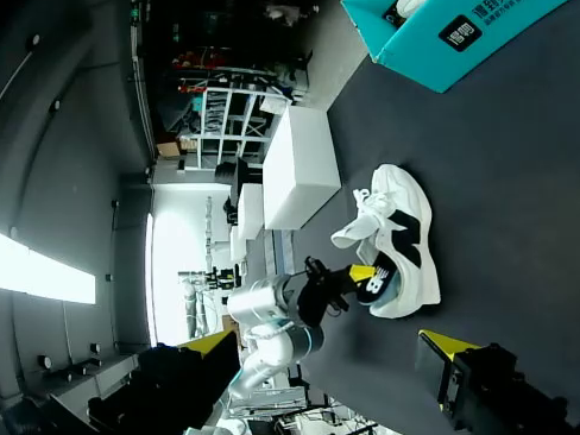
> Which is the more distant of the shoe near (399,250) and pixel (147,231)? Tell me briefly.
Of the shoe near (399,250) and pixel (147,231), the one with the larger depth is pixel (147,231).
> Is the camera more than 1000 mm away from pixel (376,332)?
nope
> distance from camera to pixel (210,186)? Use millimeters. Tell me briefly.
Pixel (210,186) is at a depth of 5033 mm.
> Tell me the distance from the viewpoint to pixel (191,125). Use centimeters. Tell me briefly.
Along the camera's viewing axis, pixel (191,125) is 368.4 cm out.
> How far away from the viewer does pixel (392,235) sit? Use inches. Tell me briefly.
Measured from the camera, pixel (392,235) is 14.9 in away.
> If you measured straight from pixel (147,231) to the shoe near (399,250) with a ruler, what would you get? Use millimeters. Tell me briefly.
The estimated distance from the shoe near (399,250) to pixel (147,231) is 5181 mm.
